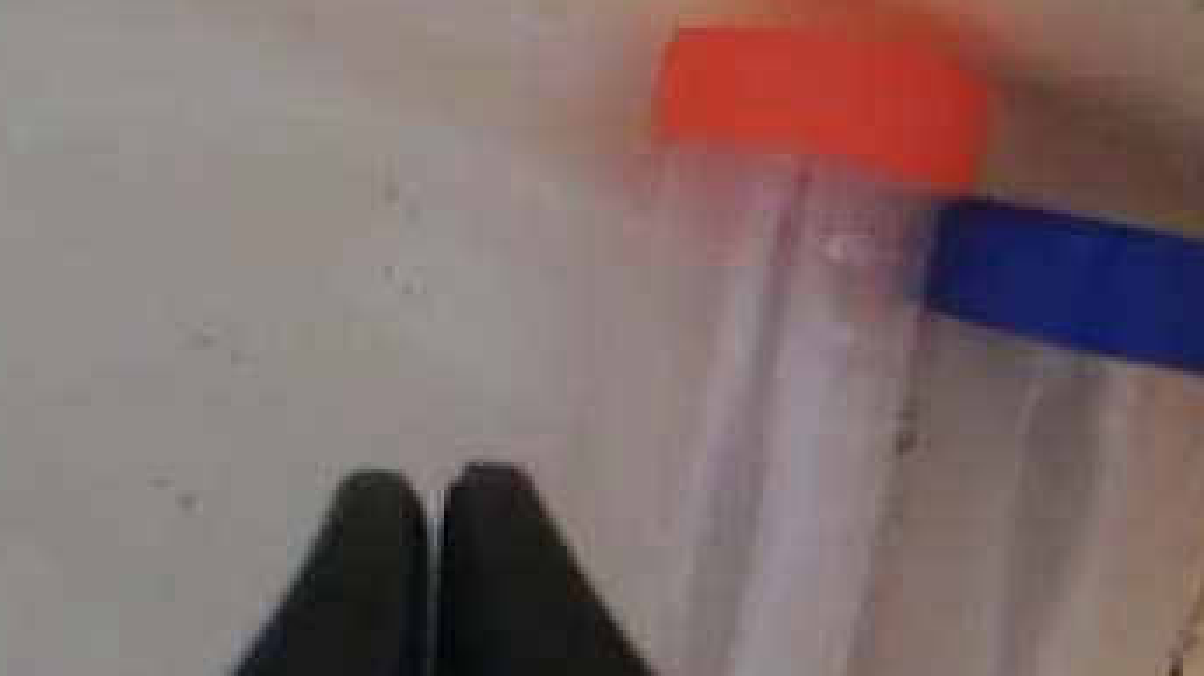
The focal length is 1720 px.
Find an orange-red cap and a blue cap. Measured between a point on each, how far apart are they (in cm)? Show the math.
Orange-red cap: pixel (820, 99), depth ≈ 17.8 cm
Blue cap: pixel (1100, 288), depth ≈ 17.5 cm
Offset in the image plane ≈ 3.4 cm
Depth offset = 17.8 - 17.5 = 0.3 cm
Distance = √(offset in the image plane² + depth offset²) = √(3.4² + 0.3²) = 3.4 cm
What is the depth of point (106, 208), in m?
0.187
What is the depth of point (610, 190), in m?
0.190
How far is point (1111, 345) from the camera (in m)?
0.176
